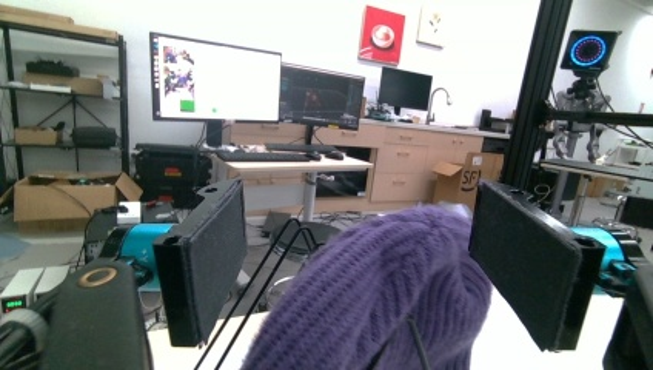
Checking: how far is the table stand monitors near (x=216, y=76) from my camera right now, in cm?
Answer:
Depth: 157.0 cm.
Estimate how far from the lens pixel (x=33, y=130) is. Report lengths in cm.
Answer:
It's about 229.0 cm away.
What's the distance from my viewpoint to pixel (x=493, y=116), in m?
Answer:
4.180 m, roughly.
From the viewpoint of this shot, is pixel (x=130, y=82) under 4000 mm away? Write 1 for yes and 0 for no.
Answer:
1
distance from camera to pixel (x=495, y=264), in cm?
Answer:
Around 9.3 cm.
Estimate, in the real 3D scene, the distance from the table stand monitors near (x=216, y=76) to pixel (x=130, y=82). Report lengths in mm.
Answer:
Somewhere around 1511 mm.
